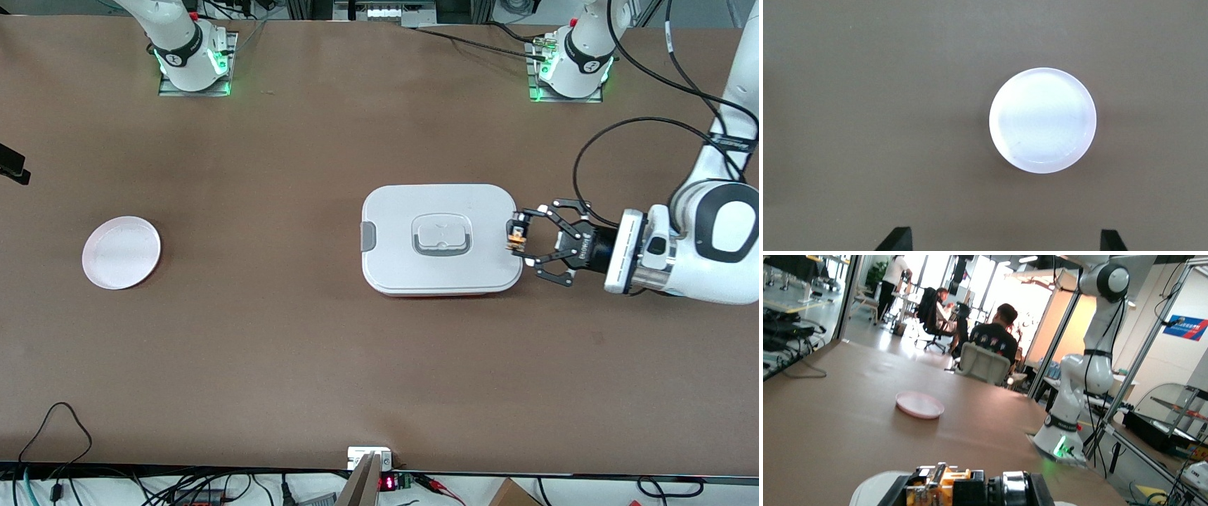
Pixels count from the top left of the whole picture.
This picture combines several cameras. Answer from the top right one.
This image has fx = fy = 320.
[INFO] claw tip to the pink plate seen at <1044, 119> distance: 41.0 centimeters.
